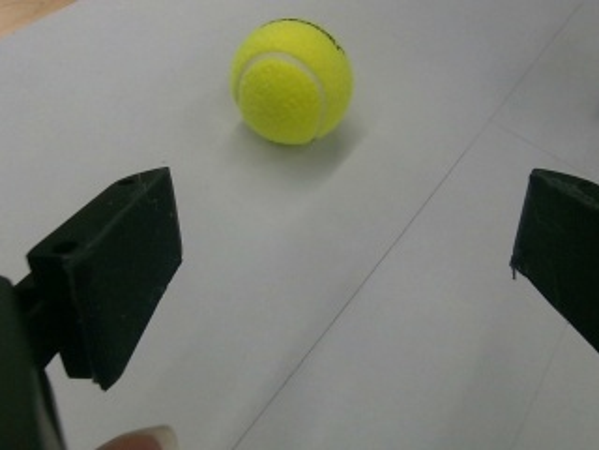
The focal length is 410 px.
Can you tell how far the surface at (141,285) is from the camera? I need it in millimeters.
About 84 millimeters from the camera.
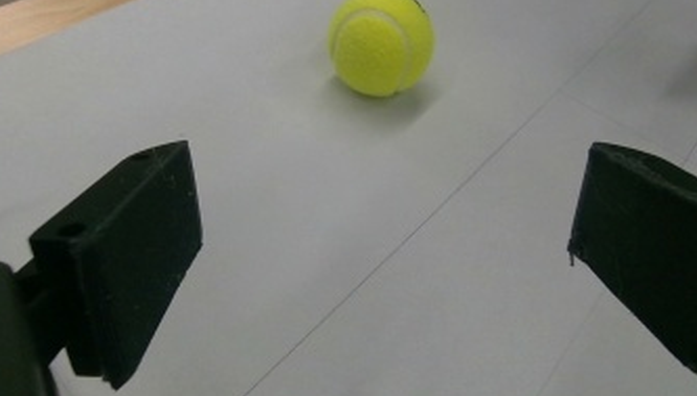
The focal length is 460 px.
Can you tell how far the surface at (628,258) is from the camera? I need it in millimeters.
About 82 millimeters from the camera.
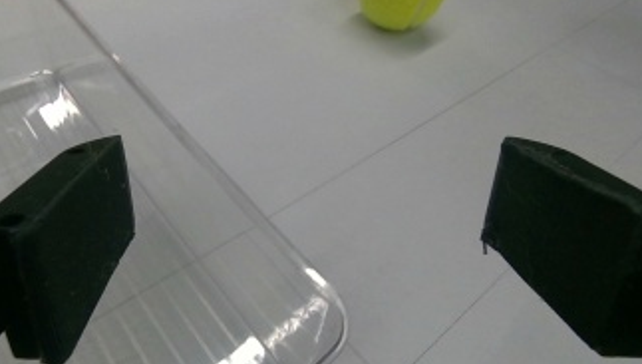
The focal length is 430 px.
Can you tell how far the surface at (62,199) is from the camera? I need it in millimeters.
About 69 millimeters from the camera.
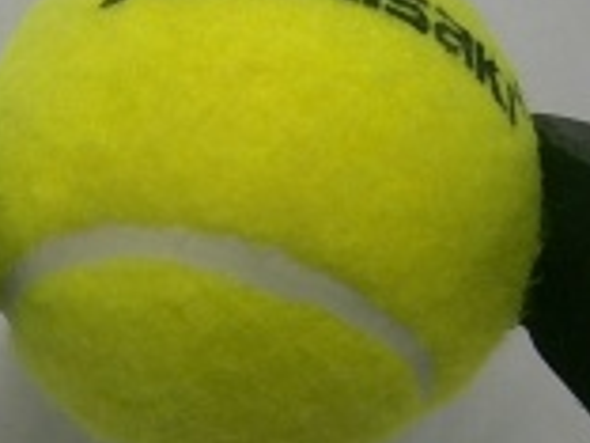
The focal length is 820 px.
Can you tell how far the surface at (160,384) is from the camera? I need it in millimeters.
About 88 millimeters from the camera.
